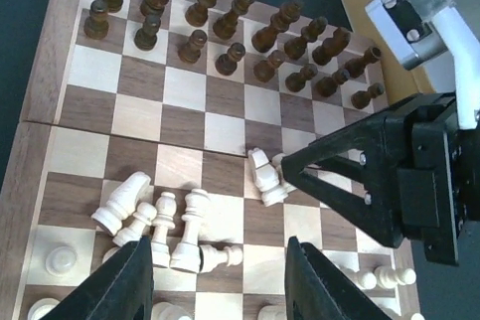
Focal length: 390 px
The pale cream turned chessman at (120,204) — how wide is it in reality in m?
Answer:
0.015 meters
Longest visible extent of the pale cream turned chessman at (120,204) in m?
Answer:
0.037 meters
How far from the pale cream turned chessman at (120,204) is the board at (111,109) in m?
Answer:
0.064 meters
